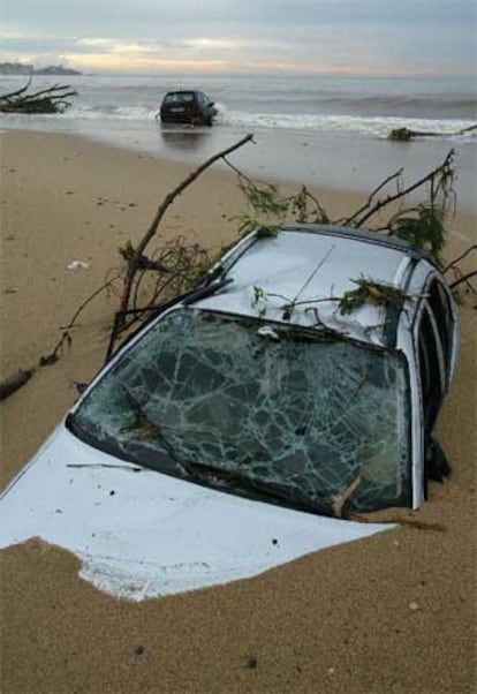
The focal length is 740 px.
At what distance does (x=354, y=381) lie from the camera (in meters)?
3.22

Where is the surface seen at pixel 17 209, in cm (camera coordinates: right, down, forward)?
(-289, -180, 971)

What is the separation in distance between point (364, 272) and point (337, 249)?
31 cm

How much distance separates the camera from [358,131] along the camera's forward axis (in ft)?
76.4

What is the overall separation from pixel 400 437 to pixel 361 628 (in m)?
0.88

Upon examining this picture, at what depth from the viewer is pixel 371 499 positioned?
2.94 m

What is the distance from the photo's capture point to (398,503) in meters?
2.95

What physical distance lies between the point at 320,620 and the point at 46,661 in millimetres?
901

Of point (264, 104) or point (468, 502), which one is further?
point (264, 104)

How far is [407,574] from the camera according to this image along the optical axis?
8.80 ft

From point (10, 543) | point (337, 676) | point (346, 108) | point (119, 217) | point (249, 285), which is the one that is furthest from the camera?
point (346, 108)

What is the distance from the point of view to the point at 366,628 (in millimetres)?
2459

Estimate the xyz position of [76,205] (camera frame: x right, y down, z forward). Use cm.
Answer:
(-222, -194, 1019)

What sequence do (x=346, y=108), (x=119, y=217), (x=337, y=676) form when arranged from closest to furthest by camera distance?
1. (x=337, y=676)
2. (x=119, y=217)
3. (x=346, y=108)

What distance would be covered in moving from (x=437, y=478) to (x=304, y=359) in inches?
31.1

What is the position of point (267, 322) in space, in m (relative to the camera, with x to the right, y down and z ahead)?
(0.14, -0.11, 3.43)

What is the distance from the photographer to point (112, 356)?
11.9 ft

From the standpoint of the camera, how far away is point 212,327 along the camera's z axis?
348 cm

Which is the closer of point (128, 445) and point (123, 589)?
point (123, 589)

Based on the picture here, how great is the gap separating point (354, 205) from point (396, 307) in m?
8.14

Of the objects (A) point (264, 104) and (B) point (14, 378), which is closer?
(B) point (14, 378)

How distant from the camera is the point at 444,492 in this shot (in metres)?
3.20

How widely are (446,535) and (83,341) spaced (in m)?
3.64
